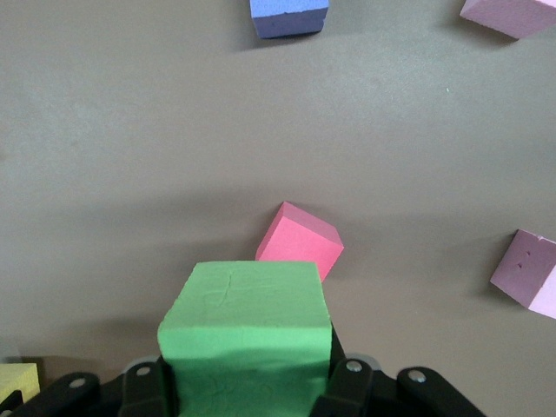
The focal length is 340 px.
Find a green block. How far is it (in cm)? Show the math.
Pixel: (246, 330)
Edges: (158, 339), (331, 339)
Apparent span = 331 − 158 = 173 px
Physical span ≈ 5.9 cm
Distance = focal length × physical span / apparent span = 340 × 5.9 / 173 = 11.6 cm
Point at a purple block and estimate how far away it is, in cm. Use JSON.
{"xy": [287, 17], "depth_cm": 25.7}
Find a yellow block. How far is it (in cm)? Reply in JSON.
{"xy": [20, 377], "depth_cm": 35.9}
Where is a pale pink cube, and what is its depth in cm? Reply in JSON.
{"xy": [298, 236], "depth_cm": 28.4}
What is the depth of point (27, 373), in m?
0.367
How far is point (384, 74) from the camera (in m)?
0.308
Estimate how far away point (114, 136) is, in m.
0.330
